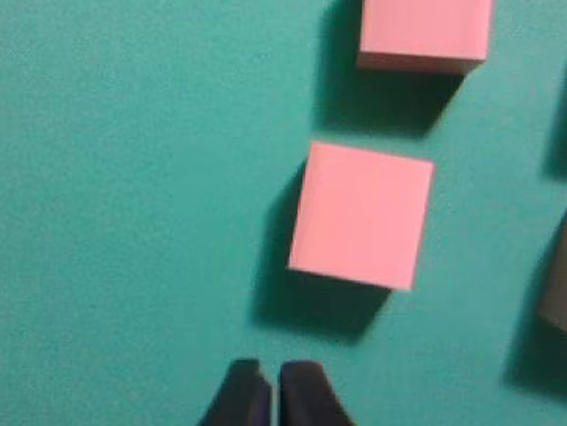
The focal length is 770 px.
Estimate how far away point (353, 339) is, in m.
0.214
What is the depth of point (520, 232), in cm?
20.9
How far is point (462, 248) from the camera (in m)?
0.211
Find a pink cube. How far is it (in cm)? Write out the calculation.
Position in the image: (361, 213)
Opposite edges: (349, 279), (372, 152)
Span in pixels = √((372 - 349)² + (279 - 152)²) = 129 px
True span ≈ 3.1 cm
Depth = focal length × true span / span in pixels = 770 × 3.1 / 129 = 18.5 cm
